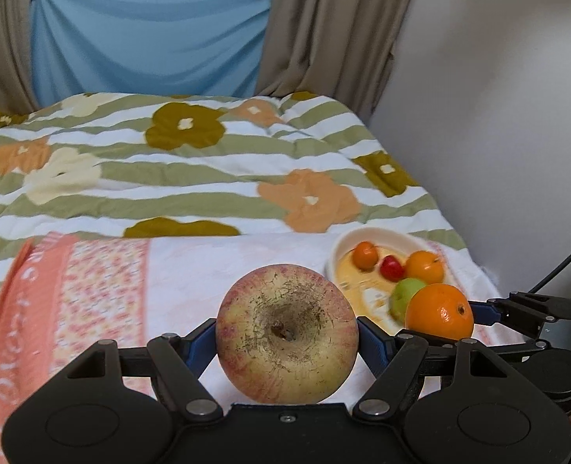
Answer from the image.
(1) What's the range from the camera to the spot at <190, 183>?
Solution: 72.8 centimetres
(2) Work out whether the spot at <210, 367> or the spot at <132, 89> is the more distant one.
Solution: the spot at <132, 89>
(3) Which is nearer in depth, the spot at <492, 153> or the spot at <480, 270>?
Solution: the spot at <480, 270>
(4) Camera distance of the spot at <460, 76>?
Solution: 90.6 centimetres
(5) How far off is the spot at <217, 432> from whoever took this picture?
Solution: 5.0 centimetres
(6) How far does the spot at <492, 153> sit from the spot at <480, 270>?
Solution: 68.6 centimetres
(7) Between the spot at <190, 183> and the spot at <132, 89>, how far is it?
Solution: 89.6 centimetres
